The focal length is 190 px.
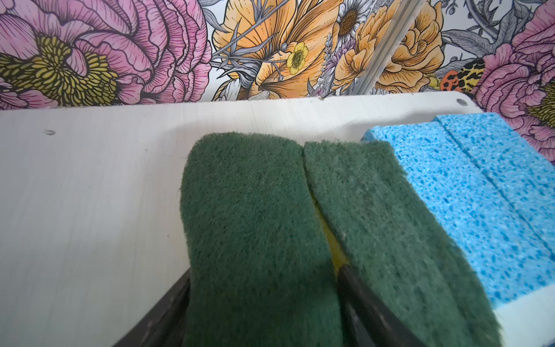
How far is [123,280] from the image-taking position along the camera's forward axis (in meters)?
0.095

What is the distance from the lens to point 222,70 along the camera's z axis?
1.113 feet

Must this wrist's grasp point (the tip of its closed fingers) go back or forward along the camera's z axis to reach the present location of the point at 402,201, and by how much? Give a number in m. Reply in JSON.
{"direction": "forward", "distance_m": 0.019}

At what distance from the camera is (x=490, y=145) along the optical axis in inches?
6.52

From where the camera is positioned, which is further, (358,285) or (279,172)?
(279,172)

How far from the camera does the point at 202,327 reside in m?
0.068

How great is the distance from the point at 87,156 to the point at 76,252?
0.192ft

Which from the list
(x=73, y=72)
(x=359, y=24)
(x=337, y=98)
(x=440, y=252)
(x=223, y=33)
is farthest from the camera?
(x=359, y=24)

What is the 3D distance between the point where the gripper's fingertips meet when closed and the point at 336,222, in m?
0.042

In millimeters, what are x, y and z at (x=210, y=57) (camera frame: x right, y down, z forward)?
(-96, -164, 313)

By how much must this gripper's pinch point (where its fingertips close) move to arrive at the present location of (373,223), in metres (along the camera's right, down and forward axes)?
(0.055, -0.023, 0.009)

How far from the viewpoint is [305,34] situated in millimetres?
393

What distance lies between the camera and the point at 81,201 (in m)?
0.112

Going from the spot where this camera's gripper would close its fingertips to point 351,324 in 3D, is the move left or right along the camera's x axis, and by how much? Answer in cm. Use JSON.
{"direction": "right", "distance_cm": 3.4}

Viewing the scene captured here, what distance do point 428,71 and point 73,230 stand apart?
29.43 inches

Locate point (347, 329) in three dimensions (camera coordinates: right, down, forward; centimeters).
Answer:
(3.2, 6.4, 8.2)

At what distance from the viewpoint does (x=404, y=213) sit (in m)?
0.109

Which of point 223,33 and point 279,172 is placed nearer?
point 279,172

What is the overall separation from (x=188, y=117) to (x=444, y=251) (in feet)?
0.598

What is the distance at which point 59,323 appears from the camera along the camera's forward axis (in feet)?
0.277

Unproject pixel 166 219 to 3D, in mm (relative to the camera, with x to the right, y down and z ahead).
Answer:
(-60, 28, 113)

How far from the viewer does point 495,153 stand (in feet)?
0.526

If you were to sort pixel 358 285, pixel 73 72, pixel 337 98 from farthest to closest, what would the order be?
pixel 73 72 > pixel 337 98 > pixel 358 285

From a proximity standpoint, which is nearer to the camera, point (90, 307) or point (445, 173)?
point (90, 307)

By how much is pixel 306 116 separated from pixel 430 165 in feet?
0.336

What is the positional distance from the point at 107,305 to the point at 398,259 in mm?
139

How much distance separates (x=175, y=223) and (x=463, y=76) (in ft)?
2.288
